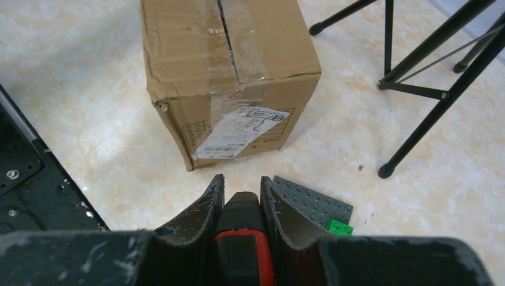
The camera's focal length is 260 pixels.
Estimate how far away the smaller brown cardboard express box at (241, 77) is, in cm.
23.5
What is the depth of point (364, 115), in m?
0.436
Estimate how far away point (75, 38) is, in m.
0.434
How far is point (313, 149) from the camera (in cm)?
41.5
